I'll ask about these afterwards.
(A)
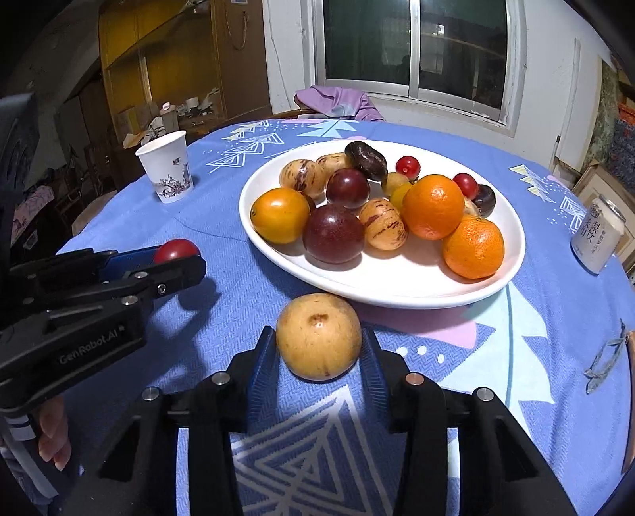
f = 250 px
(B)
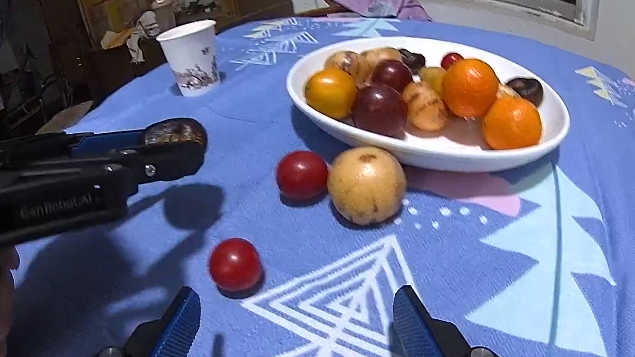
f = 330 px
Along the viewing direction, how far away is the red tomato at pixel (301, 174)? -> That's 0.194 m.
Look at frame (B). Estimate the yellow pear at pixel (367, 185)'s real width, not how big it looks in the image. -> Approximately 0.044 m.
